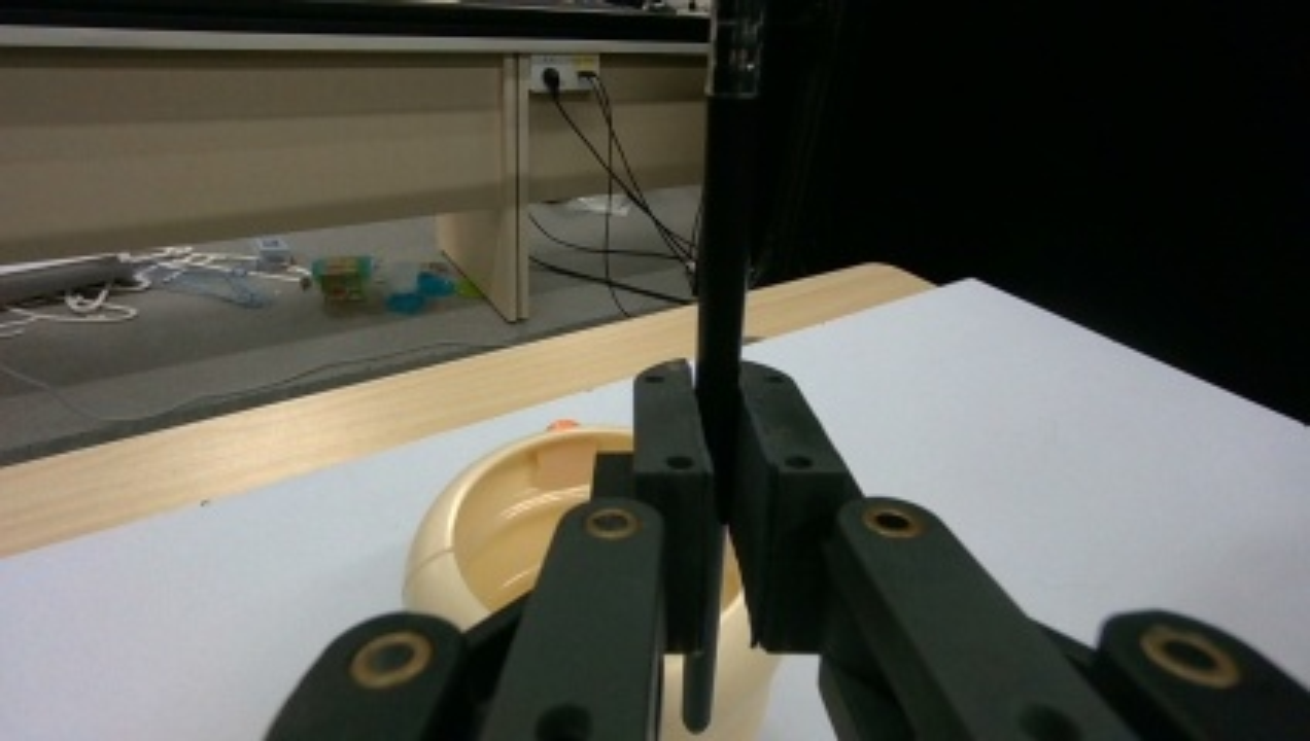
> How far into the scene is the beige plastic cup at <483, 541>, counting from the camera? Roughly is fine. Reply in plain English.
From the lens, the beige plastic cup at <483, 541> is about 20 cm away.
